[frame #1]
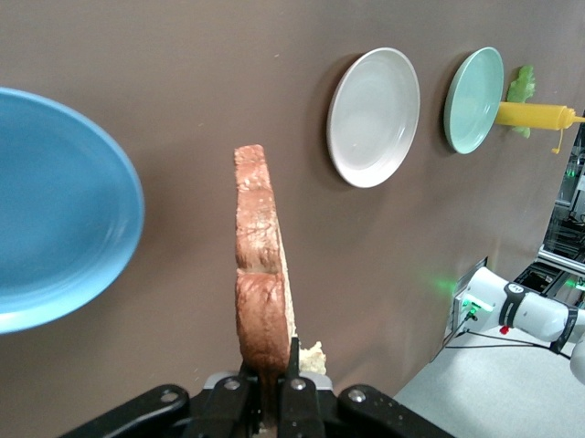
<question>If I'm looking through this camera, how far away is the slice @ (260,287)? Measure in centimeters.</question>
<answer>13.0 centimeters</answer>
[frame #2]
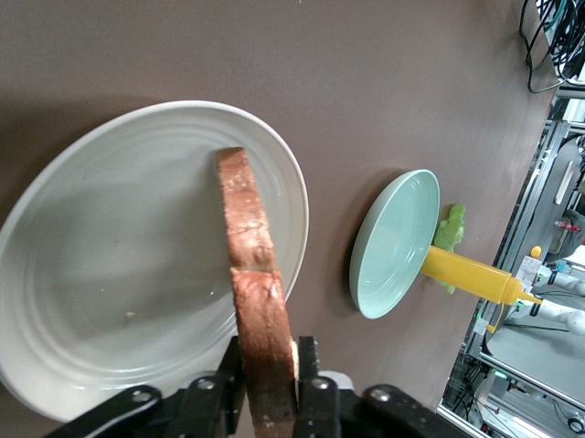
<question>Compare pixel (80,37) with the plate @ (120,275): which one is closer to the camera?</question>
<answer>Pixel (80,37)</answer>
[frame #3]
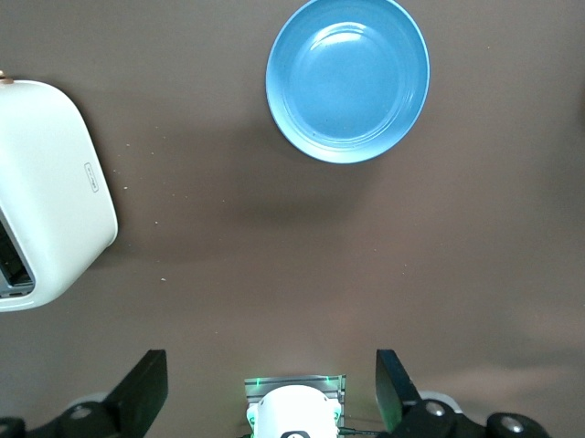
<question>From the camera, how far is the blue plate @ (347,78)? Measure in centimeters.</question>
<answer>44.3 centimeters</answer>
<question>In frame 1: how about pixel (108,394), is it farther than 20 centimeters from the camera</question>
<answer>Yep</answer>
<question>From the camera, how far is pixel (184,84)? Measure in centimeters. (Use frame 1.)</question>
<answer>35.1 centimeters</answer>
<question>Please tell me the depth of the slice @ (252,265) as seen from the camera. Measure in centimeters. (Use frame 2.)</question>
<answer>14.9 centimeters</answer>
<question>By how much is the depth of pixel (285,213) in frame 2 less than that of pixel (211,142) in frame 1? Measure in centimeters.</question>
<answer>12.4 centimeters</answer>
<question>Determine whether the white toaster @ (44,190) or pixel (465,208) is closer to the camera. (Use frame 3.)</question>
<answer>The white toaster @ (44,190)</answer>
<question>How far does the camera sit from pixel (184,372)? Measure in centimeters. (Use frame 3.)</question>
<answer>66.0 centimeters</answer>
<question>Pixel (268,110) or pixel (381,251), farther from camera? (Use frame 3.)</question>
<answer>Pixel (381,251)</answer>
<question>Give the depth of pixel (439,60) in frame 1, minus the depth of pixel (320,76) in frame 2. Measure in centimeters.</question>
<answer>33.0 centimeters</answer>
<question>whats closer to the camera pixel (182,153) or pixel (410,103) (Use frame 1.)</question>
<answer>Pixel (182,153)</answer>
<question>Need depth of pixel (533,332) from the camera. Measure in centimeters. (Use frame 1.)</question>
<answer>94.7 centimeters</answer>
